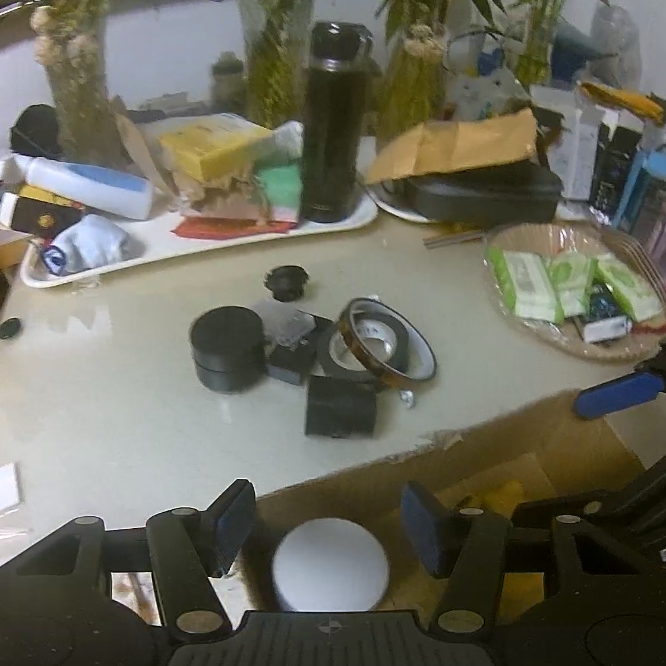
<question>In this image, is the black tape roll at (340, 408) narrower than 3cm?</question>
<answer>no</answer>
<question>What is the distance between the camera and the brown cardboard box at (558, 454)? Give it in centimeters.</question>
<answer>I'd estimate 28.2cm.</answer>
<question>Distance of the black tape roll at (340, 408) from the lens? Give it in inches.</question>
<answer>Somewhere near 11.3in.</answer>
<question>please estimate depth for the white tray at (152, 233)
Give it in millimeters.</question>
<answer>Estimated at 466mm.</answer>
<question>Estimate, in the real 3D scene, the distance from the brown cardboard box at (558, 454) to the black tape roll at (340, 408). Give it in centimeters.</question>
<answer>About 15.9cm.</answer>
